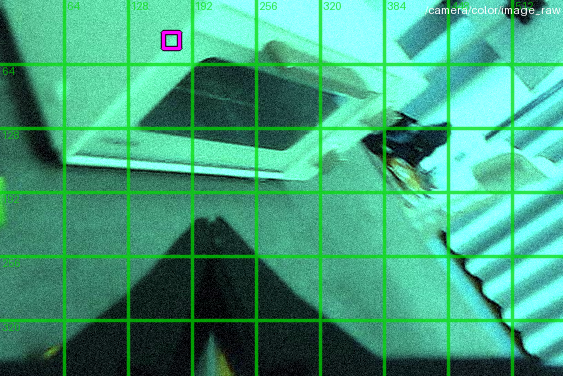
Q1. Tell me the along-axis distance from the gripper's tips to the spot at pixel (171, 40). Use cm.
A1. About 28.9 centimetres

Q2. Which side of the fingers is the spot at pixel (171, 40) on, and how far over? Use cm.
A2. 2.5 centimetres left

